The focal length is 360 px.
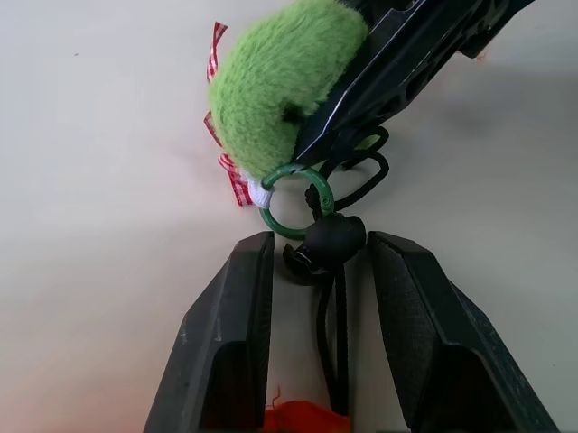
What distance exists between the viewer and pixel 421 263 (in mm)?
78

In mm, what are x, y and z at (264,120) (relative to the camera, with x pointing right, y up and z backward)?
(-6, 26, -95)

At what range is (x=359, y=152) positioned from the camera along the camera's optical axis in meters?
0.118

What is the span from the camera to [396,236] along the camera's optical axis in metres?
0.109

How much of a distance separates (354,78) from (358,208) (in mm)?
40

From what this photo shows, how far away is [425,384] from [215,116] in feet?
0.260

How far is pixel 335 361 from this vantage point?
93 millimetres

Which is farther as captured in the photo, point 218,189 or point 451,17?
point 218,189

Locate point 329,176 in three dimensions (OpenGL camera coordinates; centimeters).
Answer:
(1.4, 1.4, -12.3)

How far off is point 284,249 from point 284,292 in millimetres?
13

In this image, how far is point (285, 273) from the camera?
0.353 ft

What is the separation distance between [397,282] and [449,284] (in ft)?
0.046

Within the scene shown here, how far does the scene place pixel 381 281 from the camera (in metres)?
0.099

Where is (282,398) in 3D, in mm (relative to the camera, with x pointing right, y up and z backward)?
(-1, -45, -88)

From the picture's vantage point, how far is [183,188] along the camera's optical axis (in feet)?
0.399

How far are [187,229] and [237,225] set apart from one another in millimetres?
16

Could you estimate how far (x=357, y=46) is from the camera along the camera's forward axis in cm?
9.5

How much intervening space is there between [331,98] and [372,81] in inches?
0.46

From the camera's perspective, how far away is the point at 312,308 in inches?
3.99
